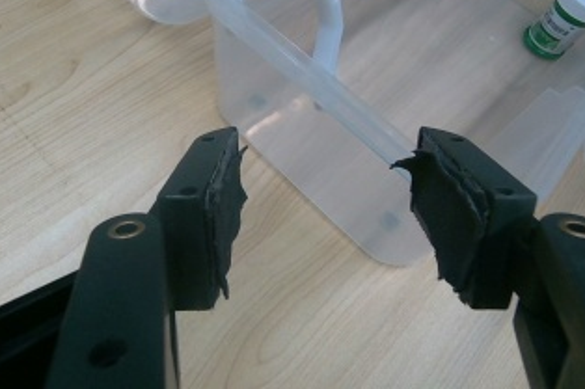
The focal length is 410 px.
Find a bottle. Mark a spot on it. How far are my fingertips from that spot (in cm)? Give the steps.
Where the fingertips would meet: at (318, 148), depth ~ 10.8 cm
Bottle: at (584, 2), depth ~ 30.9 cm
Forward = object depth - fingertip depth = 30.9 - 10.8 = 20.1 cm
Right of the fingertips ~ 21.4 cm
Down from the fingertips ~ -12.1 cm
Distance = sqrt(forward**2 + right**2 + down**2) = sqrt(20.1**2 + 21.4**2 + (-12.1)**2) = 31.8 cm
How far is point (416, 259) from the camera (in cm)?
24.5
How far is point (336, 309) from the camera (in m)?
0.224
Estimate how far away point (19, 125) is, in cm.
24.8
